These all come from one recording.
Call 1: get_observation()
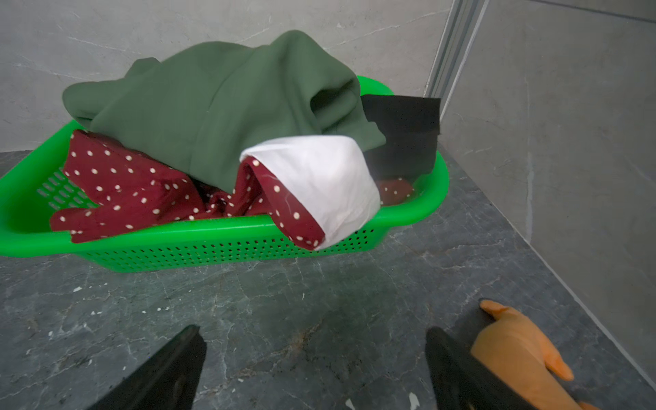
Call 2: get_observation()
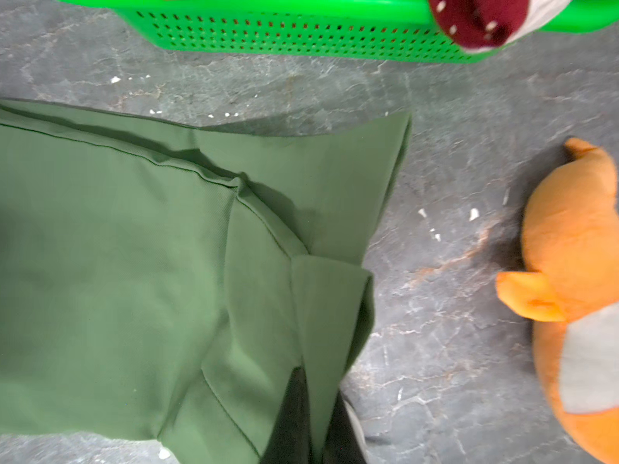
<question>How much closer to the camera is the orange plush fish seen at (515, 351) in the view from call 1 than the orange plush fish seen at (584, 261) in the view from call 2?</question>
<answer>0.029 m.</answer>
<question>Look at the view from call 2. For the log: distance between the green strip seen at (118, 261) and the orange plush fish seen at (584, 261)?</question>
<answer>Roughly 0.355 m.</answer>
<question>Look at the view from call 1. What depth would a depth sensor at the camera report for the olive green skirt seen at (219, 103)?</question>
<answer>Roughly 0.157 m.</answer>
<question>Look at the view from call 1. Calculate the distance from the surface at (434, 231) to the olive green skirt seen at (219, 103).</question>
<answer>Roughly 0.256 m.</answer>
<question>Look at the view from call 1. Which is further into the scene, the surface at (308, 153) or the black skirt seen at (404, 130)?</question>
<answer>The black skirt seen at (404, 130).</answer>
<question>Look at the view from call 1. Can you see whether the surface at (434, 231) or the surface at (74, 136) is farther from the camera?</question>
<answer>The surface at (434, 231).</answer>
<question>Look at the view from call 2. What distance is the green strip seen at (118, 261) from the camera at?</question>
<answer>Roughly 0.210 m.</answer>
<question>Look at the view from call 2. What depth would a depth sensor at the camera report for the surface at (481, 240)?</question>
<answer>Roughly 0.230 m.</answer>
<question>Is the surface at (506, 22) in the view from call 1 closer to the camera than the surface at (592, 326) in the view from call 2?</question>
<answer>No.</answer>
